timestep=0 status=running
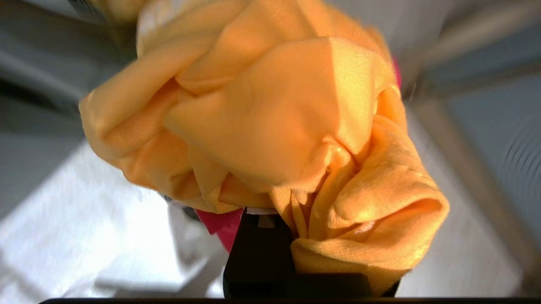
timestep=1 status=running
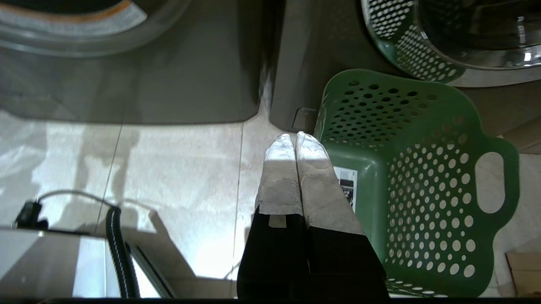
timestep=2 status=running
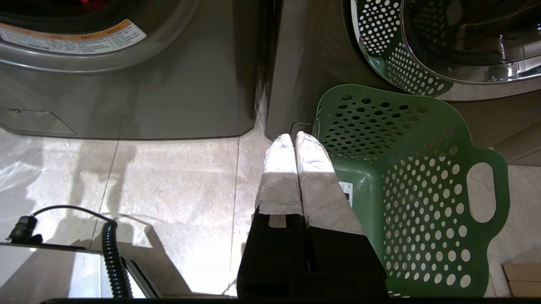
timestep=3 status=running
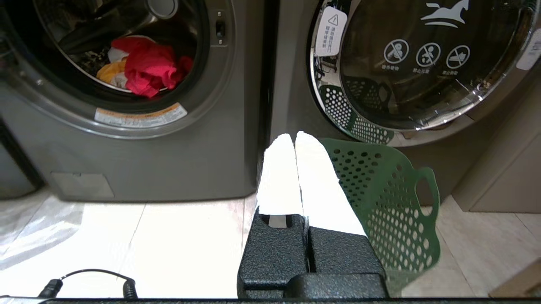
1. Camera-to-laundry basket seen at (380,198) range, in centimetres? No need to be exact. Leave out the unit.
83
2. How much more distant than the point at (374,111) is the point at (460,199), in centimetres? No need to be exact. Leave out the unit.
33
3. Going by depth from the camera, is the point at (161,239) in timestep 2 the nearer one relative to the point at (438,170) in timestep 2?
nope
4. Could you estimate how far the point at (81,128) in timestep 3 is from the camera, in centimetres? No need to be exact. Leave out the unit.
71
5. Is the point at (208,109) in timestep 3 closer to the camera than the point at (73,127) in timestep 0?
nope
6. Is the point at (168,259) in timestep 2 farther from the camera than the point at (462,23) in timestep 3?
yep
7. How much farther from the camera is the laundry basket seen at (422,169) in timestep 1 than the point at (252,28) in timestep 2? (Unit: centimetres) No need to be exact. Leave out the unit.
15
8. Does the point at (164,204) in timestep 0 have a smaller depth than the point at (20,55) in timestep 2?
nope
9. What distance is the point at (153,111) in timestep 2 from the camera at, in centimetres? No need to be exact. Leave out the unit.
64
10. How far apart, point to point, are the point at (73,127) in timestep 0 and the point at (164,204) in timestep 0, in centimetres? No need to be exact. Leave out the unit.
26
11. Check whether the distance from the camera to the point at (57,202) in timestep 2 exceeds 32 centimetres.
yep
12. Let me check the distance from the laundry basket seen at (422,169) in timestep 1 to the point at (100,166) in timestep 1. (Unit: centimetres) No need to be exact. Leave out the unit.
82
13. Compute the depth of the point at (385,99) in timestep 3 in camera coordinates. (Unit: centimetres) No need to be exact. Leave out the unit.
69
